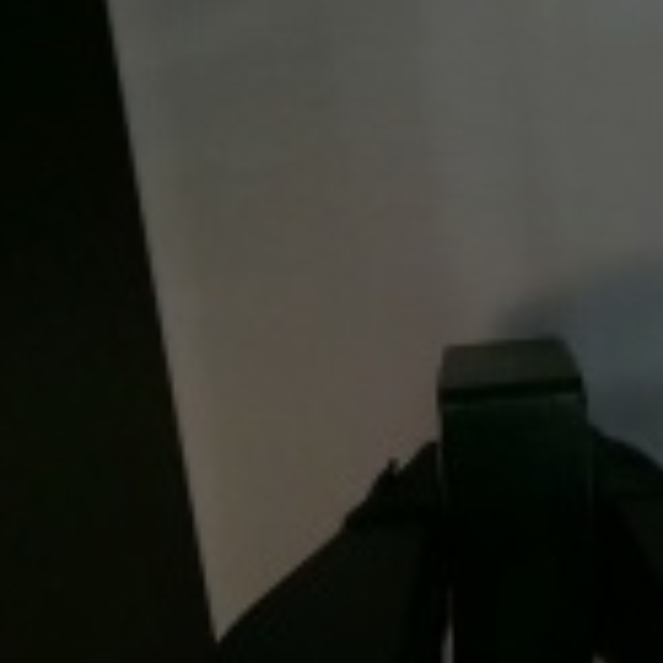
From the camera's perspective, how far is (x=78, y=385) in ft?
0.605

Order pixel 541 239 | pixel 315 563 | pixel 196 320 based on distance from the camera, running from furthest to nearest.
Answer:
1. pixel 196 320
2. pixel 541 239
3. pixel 315 563

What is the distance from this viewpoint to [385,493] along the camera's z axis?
0.397 feet

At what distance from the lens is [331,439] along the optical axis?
6.56 inches

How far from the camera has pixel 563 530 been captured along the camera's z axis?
10.4 centimetres

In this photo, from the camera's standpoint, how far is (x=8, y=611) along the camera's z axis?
0.198 metres

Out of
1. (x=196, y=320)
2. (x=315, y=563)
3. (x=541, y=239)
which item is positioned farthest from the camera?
(x=196, y=320)

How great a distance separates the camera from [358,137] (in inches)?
6.18

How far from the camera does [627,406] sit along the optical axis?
146 millimetres

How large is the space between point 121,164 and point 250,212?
2.8 cm

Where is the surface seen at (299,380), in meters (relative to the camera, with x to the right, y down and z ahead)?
(-0.006, 0.007, 0.167)

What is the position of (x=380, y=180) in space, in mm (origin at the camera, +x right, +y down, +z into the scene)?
(9, -21, 156)

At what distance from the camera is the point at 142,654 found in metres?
0.188

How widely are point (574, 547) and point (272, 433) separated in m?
0.079

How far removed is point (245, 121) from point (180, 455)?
53mm

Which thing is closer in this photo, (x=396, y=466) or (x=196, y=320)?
(x=396, y=466)

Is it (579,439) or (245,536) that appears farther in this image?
(245,536)

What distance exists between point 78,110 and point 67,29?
0.011m

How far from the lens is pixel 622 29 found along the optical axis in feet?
0.454

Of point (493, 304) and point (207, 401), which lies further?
point (207, 401)

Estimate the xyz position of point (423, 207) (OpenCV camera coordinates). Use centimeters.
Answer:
(1.7, -1.7, 15.4)

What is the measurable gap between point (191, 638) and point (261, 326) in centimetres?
5.4

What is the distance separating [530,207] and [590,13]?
0.027 meters
